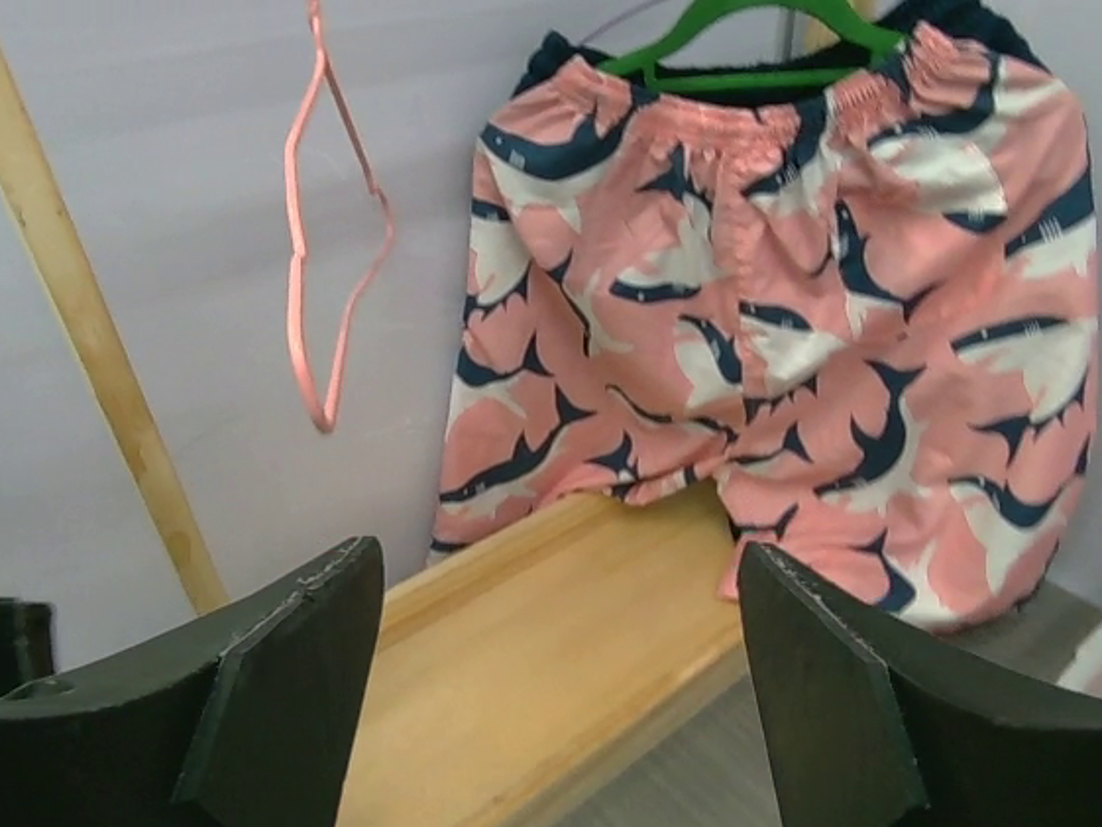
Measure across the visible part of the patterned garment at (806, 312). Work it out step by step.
Actual size ≈ 44.9 cm
Endpoints: (470, 275), (1095, 344)
Size in pixels = √((1095 − 470)² + (344 − 275)²) = 629 px
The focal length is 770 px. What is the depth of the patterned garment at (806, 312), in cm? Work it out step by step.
Distance = focal length × actual size ÷ size in pixels = 770 × 44.9 ÷ 629 = 55.0 cm
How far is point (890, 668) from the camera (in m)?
0.087
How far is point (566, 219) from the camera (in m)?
0.566
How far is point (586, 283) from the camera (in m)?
0.579
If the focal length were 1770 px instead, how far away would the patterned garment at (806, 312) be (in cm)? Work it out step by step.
Distance = focal length × actual size ÷ size in pixels = 1770 × 44.9 ÷ 629 = 126.3 cm
